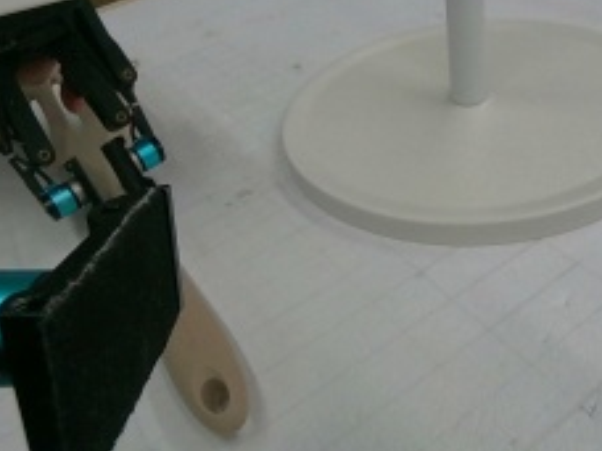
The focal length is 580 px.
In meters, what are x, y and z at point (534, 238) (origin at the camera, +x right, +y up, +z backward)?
(0.096, -0.005, -0.231)

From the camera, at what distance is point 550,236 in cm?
23.0

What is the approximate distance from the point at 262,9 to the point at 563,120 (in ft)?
1.079

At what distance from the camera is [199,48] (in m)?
0.471

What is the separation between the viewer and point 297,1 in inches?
20.24

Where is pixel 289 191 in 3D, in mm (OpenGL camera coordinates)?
(-6, 18, -293)

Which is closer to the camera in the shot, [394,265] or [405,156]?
[394,265]

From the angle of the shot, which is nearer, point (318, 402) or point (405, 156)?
point (318, 402)

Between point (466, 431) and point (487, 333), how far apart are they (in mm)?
38

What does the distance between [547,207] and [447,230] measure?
0.042m

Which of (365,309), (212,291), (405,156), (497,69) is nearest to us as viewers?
(365,309)

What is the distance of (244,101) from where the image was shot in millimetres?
382

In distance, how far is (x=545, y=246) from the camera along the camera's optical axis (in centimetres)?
22.6

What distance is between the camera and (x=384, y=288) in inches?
9.02

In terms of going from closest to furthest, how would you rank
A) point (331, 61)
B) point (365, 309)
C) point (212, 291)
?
1. point (365, 309)
2. point (212, 291)
3. point (331, 61)

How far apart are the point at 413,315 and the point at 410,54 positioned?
0.665ft

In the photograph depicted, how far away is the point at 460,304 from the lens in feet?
0.703

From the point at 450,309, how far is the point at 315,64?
24.2 cm

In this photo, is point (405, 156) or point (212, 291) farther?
point (405, 156)

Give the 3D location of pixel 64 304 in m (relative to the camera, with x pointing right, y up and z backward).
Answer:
(-0.027, -0.009, -0.067)

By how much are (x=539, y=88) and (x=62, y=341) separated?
0.947ft

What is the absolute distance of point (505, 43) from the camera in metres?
0.342

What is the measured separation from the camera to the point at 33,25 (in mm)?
264
